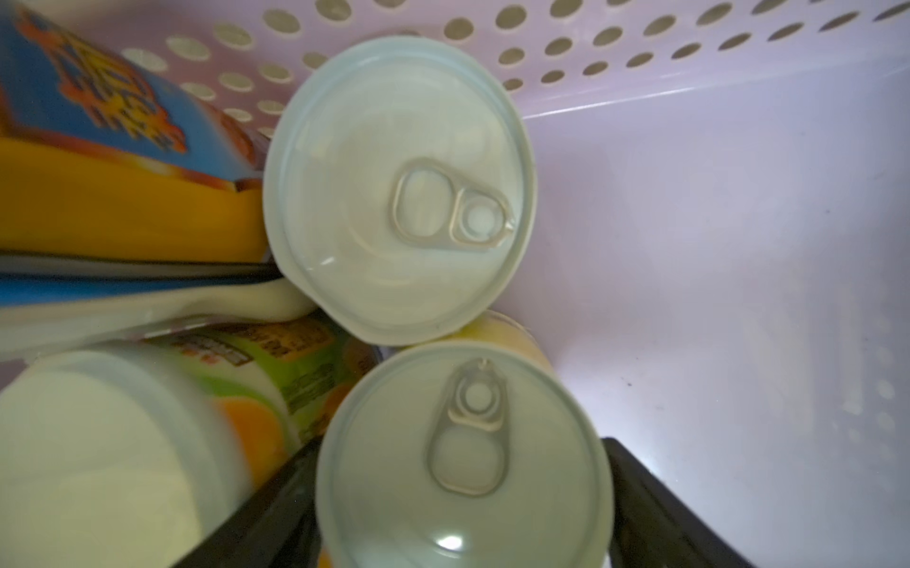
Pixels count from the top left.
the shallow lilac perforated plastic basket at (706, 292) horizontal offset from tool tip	right by 4 in
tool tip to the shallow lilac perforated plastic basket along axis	2 in
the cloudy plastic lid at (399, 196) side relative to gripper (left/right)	left
